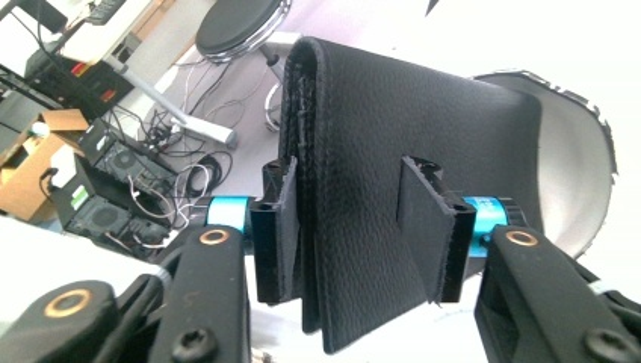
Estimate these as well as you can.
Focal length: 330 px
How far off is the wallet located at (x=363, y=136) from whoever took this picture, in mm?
Roughly 129 millimeters.
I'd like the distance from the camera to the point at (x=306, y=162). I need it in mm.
The depth is 110 millimeters.
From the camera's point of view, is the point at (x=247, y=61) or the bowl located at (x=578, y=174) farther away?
The point at (x=247, y=61) is the more distant one.
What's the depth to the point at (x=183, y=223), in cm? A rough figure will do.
It's roughly 139 centimeters from the lens.
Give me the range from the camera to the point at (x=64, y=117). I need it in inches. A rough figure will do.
Roughly 74 inches from the viewpoint.
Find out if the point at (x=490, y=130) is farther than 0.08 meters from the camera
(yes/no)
Yes
